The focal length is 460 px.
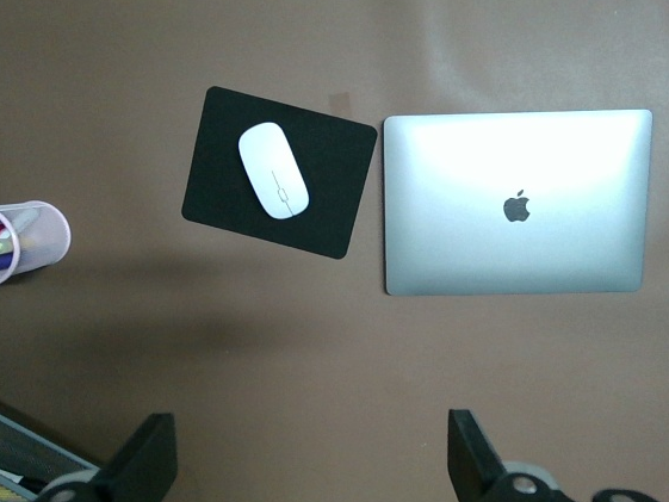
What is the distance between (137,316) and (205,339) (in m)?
0.091

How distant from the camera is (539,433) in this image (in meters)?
0.581

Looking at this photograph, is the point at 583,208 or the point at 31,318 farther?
the point at 31,318

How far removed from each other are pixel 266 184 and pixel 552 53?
13.99 inches

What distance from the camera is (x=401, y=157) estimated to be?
1.744 feet

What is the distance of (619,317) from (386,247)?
11.68 inches

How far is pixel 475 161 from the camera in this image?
52.8cm

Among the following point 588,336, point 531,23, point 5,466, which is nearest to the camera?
point 531,23

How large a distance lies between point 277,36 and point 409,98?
16.7 centimetres

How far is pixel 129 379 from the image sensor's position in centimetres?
60.5

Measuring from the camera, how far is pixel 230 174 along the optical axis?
1.813 ft

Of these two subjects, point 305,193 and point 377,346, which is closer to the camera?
point 305,193

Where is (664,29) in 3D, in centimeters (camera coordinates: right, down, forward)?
(36.5, -24.5, 49.8)

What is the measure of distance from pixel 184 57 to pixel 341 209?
254 mm

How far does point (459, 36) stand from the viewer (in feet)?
1.683

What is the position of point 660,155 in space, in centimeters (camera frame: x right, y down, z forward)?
(37.5, -11.0, 51.9)

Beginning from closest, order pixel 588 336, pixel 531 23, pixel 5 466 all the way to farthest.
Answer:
1. pixel 531 23
2. pixel 588 336
3. pixel 5 466

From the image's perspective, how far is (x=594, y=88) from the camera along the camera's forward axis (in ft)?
1.682

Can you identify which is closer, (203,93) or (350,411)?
(203,93)

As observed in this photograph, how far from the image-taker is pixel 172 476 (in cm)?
14.9

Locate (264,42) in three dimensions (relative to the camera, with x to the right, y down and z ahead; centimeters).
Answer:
(-8.1, -23.9, 52.7)

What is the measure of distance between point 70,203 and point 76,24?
0.210 meters

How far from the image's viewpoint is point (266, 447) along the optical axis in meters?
0.608
